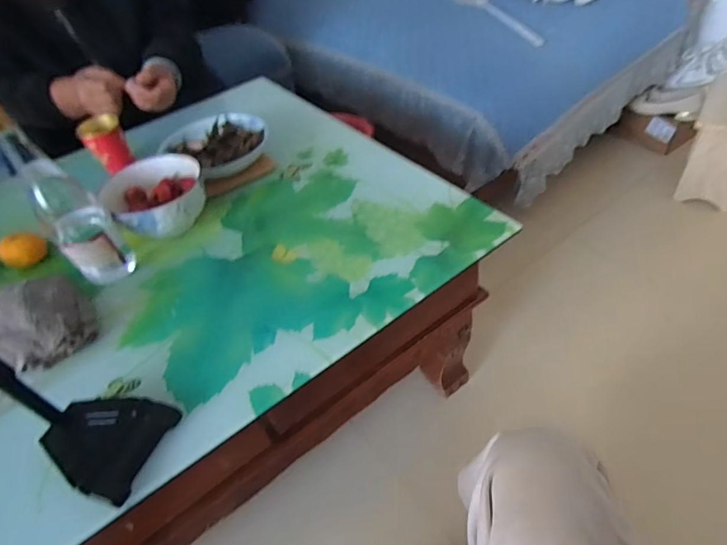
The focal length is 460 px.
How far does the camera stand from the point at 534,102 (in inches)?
44.49

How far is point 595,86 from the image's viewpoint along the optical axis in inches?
47.32

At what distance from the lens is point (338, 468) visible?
90.4 centimetres

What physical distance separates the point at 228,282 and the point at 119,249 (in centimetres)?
17.1

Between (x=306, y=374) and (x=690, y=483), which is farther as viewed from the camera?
(x=690, y=483)

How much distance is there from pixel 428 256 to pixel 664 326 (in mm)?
826

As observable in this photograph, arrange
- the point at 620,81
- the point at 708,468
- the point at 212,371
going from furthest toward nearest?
the point at 620,81, the point at 708,468, the point at 212,371

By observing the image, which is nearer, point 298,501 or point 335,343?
point 335,343

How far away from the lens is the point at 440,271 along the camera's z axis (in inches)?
24.38

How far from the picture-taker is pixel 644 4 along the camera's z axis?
4.061ft

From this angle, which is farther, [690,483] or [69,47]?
[69,47]

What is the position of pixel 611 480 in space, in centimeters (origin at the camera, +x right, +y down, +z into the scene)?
(62.9, 52.7, 108.0)

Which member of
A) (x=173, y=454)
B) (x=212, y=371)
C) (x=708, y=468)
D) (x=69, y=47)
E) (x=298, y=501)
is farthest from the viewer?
(x=69, y=47)

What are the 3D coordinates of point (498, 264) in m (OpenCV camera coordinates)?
(0.341, -0.019, 1.127)

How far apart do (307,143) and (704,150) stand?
1014 millimetres

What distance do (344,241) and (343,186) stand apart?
0.444 feet

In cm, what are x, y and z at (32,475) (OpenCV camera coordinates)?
(-44.6, 27.8, 64.9)

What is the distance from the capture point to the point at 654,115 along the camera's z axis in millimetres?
1401

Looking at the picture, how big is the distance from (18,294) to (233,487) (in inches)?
15.54

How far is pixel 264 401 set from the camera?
20.45 inches

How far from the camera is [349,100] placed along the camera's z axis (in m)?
1.41

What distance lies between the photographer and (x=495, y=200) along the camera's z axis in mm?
1218

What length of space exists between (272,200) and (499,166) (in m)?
0.58
